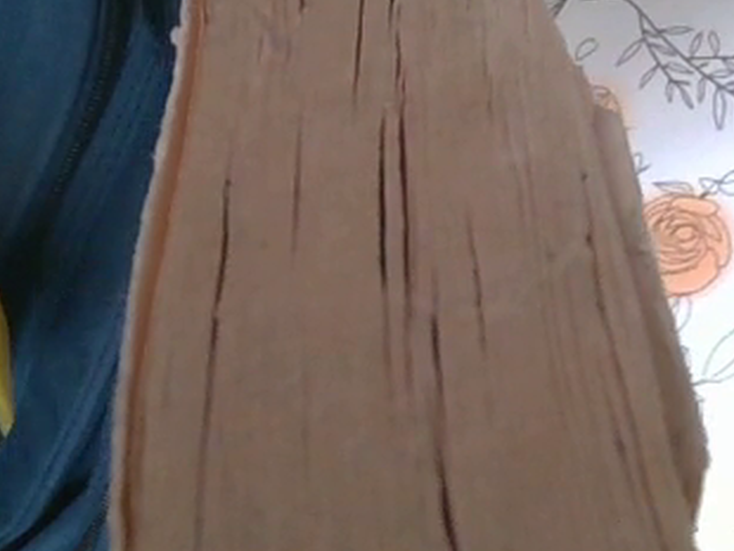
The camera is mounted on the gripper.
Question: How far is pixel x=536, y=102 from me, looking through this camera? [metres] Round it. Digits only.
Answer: 0.07

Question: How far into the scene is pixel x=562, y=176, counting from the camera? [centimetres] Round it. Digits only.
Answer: 7

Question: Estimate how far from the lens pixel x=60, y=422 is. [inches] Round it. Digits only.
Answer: 11

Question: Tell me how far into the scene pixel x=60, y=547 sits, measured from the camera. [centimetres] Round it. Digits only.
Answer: 28

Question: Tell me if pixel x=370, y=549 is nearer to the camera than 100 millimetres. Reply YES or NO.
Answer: YES.

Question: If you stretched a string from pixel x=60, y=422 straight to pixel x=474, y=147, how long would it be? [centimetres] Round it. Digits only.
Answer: 24

